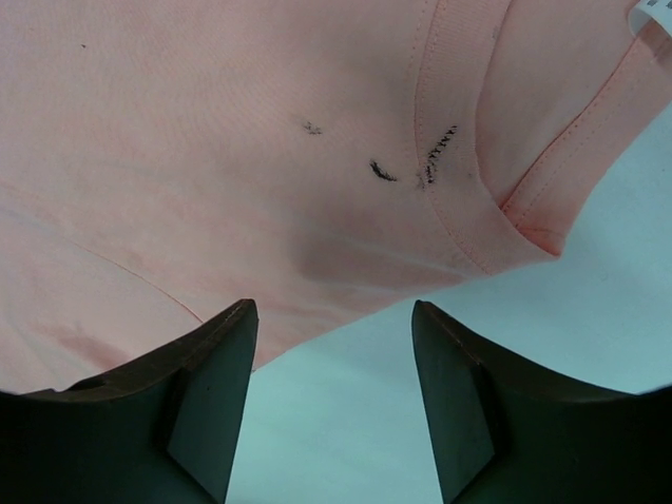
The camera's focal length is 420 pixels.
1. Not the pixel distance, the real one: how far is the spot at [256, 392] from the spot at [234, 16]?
185 millimetres
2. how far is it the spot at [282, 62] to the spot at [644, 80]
118 millimetres
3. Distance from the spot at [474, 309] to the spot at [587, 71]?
107 millimetres
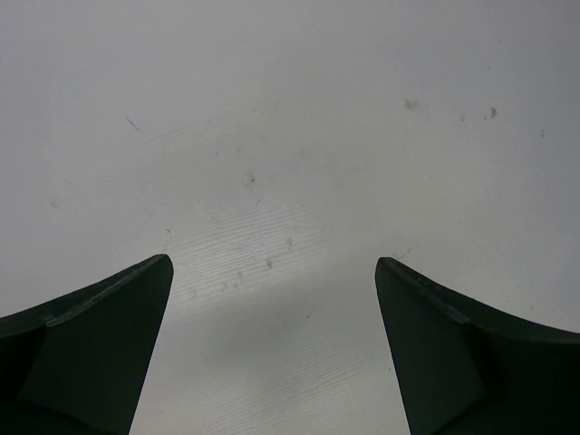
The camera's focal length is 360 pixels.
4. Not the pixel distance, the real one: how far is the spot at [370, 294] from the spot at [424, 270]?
61 millimetres
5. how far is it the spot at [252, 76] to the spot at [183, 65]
73 millimetres
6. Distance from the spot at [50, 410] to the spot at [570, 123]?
512 millimetres
